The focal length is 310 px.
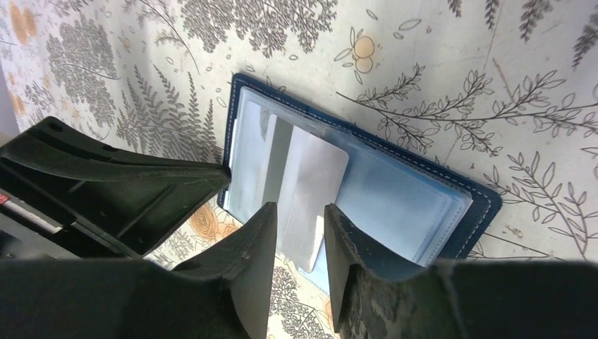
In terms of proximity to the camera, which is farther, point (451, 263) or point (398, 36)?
point (398, 36)

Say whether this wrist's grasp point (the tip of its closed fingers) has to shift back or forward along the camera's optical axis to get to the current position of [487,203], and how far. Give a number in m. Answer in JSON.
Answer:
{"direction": "back", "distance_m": 0.019}

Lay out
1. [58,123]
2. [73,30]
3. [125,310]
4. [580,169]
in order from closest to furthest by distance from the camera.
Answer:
1. [125,310]
2. [580,169]
3. [58,123]
4. [73,30]

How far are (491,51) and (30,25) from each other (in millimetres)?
473

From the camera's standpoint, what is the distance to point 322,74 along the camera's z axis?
15.9cm

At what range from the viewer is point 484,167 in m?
0.128

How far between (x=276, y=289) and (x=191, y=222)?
0.101 meters

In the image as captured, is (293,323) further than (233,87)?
Yes

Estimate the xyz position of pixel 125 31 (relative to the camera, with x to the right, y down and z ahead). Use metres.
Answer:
(-0.144, -0.116, 0.247)

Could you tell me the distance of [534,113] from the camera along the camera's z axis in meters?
0.113

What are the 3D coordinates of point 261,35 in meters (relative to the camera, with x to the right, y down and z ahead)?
(-0.023, -0.078, 0.173)

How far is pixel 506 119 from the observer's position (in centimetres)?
11.9

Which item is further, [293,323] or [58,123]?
[293,323]

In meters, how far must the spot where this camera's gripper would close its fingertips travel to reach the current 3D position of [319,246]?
0.047

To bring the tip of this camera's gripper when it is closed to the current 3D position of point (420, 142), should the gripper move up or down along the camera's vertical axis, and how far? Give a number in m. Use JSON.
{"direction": "up", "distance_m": 0.032}

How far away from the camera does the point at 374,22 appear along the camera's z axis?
0.137m

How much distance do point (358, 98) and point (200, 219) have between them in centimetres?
18.0

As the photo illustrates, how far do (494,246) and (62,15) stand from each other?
0.413m

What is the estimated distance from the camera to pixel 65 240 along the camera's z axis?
0.182m

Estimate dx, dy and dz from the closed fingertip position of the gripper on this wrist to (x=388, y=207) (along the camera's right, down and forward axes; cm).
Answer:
(4.4, -0.1, 0.3)

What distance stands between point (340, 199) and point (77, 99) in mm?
335

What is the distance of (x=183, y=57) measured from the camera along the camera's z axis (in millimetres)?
216

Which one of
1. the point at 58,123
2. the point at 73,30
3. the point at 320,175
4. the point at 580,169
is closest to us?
the point at 580,169

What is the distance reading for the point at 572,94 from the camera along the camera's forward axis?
0.348ft

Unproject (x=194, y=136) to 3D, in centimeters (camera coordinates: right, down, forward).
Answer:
(-8.3, -2.8, 23.6)

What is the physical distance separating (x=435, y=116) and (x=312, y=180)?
2.88 inches

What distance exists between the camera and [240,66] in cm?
18.9
